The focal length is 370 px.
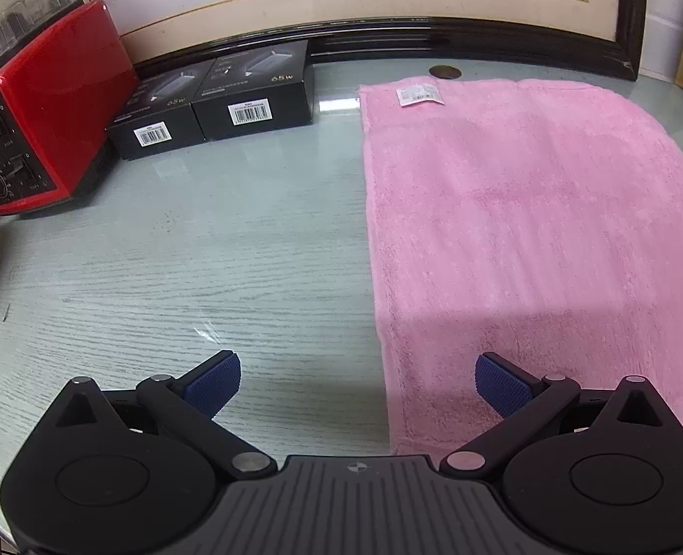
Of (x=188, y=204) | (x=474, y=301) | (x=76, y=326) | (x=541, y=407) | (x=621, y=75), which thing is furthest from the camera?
(x=621, y=75)

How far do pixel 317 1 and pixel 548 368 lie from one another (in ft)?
1.377

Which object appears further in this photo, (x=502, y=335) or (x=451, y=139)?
(x=451, y=139)

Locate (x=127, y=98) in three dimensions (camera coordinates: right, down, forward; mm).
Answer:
(-242, -197, 327)

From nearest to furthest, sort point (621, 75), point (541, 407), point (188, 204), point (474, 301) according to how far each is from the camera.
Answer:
1. point (541, 407)
2. point (474, 301)
3. point (188, 204)
4. point (621, 75)

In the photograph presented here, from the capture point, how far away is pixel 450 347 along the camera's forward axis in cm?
18.2

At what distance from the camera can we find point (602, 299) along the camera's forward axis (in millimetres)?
183

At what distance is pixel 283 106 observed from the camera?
0.298 metres

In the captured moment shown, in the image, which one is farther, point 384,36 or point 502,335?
point 384,36

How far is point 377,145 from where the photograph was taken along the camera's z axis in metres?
0.262

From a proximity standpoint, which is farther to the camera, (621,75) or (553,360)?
(621,75)

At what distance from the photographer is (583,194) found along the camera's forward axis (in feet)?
0.739

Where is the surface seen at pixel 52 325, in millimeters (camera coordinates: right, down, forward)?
(-239, 41, 234)

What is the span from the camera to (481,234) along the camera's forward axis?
0.218 m

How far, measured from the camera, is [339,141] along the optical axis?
0.985 ft

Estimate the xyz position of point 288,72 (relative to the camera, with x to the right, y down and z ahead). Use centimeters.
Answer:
(-4.9, -17.9, 28.9)

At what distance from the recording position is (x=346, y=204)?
260 mm

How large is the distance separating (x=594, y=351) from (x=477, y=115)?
8.58 inches

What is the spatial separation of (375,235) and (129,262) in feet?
0.626

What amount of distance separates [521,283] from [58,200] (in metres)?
0.396

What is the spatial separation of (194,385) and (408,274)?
13.9cm

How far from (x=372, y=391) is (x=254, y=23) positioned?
0.413m

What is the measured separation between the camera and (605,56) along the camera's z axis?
0.316 m
